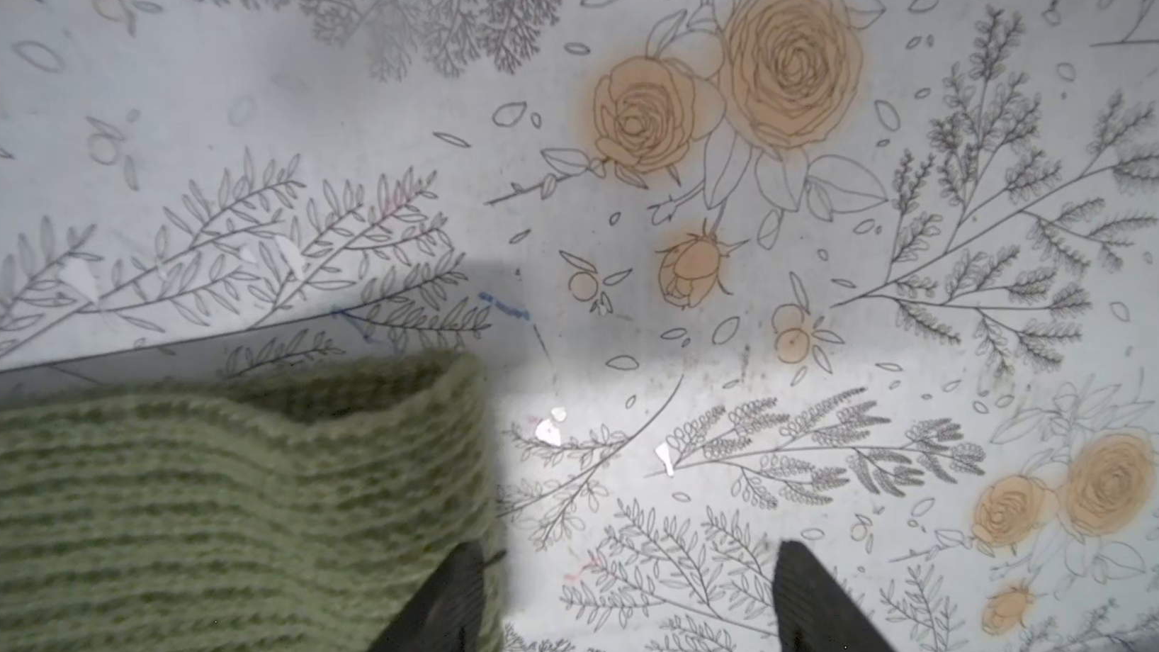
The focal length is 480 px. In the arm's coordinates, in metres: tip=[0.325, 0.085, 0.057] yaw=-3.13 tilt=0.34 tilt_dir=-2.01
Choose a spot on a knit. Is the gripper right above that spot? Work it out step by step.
Knit: at (198, 537)
Where the gripper would land: (609, 458)
Error right in the picture: about -0.104 m
Error up in the picture: about -0.011 m
Picture right, in the arm's axes = (cos(yaw), sin(yaw)) = (cos(-3.13), sin(-3.13)) = (-1.000, -0.012)
Picture up, in the arm's axes = (-sin(yaw), cos(yaw)) = (0.012, -1.000)
Move = error right * picture right + error up * picture up = -0.104 * (-1.000, -0.012) + (-0.011) * (0.012, -1.000) = (0.104, 0.012) m
Goal = tip + move = (0.325, 0.085) + (0.104, 0.012) = (0.429, 0.097) m
Distance to move = sqrt(0.104^2 + 0.012^2) = 0.105 m
Lined up (within 0.02 m)? 0.105 >= 0.02, so no
